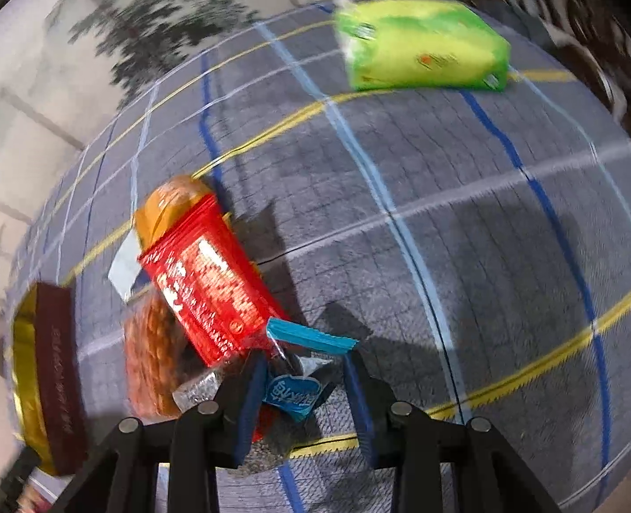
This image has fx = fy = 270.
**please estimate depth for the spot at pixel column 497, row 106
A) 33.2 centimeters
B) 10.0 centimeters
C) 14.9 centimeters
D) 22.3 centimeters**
C)

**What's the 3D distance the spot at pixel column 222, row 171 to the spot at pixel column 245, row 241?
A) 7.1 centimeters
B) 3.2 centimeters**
A)

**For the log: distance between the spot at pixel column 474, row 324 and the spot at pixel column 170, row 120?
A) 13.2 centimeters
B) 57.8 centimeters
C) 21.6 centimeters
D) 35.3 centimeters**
D)

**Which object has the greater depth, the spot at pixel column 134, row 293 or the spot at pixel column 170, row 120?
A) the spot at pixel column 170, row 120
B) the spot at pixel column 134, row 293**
A)

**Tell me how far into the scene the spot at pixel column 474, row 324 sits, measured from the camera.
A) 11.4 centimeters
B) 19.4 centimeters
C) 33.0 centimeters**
A)

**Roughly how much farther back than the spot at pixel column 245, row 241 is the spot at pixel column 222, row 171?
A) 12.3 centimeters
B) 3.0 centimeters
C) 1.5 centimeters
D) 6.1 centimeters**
B)

